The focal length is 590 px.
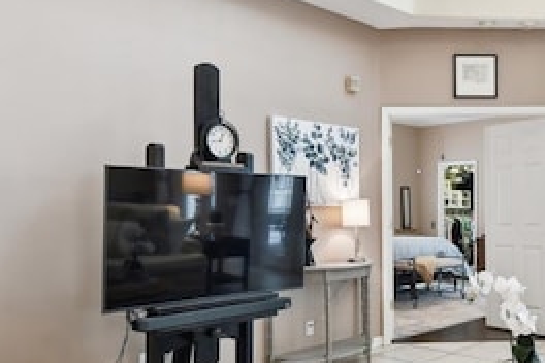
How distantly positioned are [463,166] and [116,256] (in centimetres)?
835

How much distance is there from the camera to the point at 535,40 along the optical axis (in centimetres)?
503

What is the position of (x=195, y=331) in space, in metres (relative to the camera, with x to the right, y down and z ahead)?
(-0.41, 0.86, 3.43)

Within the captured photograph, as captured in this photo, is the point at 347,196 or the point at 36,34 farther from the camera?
the point at 347,196

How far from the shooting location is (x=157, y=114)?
3997 millimetres

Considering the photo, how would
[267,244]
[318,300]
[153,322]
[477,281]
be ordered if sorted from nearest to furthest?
[477,281]
[153,322]
[267,244]
[318,300]

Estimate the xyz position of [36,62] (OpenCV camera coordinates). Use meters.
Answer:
(-1.25, -0.64, 3.57)

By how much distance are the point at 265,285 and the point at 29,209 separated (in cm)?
142

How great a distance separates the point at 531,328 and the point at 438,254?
586 centimetres

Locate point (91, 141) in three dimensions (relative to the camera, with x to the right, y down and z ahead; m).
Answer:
(-1.02, -0.22, 3.73)

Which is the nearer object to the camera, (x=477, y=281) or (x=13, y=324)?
(x=477, y=281)

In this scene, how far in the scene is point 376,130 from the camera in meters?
5.28

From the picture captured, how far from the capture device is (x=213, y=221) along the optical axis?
3.61 meters

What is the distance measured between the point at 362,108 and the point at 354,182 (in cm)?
68

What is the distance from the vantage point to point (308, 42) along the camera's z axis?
15.9ft

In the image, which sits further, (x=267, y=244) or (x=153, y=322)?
(x=267, y=244)

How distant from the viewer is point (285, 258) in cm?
401

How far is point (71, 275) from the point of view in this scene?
362 cm

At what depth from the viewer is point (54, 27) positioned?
364 centimetres

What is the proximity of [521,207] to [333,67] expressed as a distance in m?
2.30

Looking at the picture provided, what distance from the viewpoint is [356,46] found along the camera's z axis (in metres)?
5.18

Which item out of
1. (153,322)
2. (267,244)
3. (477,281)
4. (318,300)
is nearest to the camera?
(477,281)

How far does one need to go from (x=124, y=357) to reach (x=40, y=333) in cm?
52
